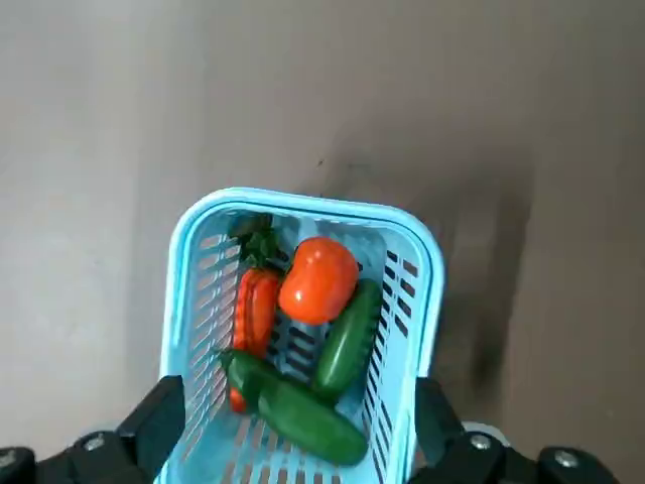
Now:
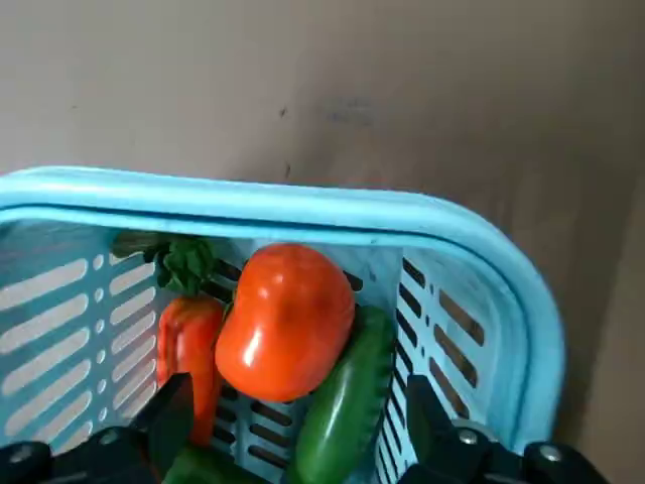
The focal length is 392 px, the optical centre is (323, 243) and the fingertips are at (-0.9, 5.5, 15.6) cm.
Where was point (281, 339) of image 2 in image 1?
[317, 285]
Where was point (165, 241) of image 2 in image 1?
[250, 232]
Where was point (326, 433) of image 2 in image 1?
[337, 352]
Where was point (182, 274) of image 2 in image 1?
[256, 253]
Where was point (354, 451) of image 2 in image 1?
[353, 366]
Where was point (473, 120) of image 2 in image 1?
[431, 171]
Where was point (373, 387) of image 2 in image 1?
[367, 327]
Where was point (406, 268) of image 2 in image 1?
[388, 255]
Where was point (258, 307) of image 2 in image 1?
[306, 267]
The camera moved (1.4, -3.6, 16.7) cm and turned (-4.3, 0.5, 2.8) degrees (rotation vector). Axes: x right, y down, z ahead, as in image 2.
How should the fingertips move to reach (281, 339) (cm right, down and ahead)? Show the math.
In image 1: (317, 285)
Lens distortion: small
Corrected for the turn = (317, 285) rotated by (4.3, -0.5, -2.8) degrees = (315, 256)
Disparity in y = 256 - 339 = -83 px
Pixels from centre = 256 - 243 = 13 px
Depth = (focal length * move down - pixels from centre * move ahead) / disparity = (392 * (-3.6) - 13 * 16.7) / (-83) = (-1411.2 - 217.1) / (-83) = -1628.3 / (-83) = 19.6 cm
Right of the camera = (x - centre x) * depth / focal length = (281 - 323) * 19.6 / 392 = -2.1 cm
Down from the camera = (y - centre y) * depth / focal length = (339 - 243) * 19.6 / 392 = 4.8 cm
From the fingertips = (right, down, depth) - fingertips = (-2.1, 4.8, 19.6) - (-0.9, 5.5, 15.6) = (-1.2, -0.7, 4.0) cm
If I closed now, would that point be between the fingertips? no
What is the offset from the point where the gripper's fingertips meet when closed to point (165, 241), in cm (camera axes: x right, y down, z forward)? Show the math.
In image 1: (250, 232)
Lens distortion: small
Corrected for the turn = (250, 232) rotated by (4.3, -0.5, -2.8) degrees = (245, 206)
Disparity in x = 245 - 165 = 80 px
Pixels from centre = 245 - 323 = -78 px
Depth = (focal length * move right - pixels from centre * move ahead) / disparity = (392 * 1.4 - (-78) * 16.7) / 80 = (548.8 - (-1302.6)) / 80 = 1851.4 / 80 = 23.1 cm
Right of the camera = (x - centre x) * depth / focal length = (165 - 323) * 23.1 / 392 = -9.3 cm
Down from the camera = (y - centre y) * depth / focal length = (241 - 243) * 23.1 / 392 = -0.1 cm
From the fingertips = (right, down, depth) - fingertips = (-9.3, -0.1, 23.1) - (-0.9, 5.5, 15.6) = (-8.4, -5.6, 7.5) cm
If I closed now, would that point be between the fingertips? no
